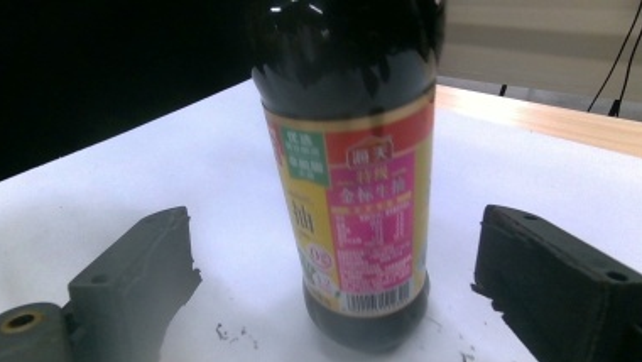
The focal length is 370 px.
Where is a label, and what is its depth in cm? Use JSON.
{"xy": [353, 163], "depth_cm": 12.2}
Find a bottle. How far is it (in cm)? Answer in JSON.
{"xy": [347, 53], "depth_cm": 10.1}
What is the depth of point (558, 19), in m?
1.193
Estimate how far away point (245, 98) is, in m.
0.527
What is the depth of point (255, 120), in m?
0.459
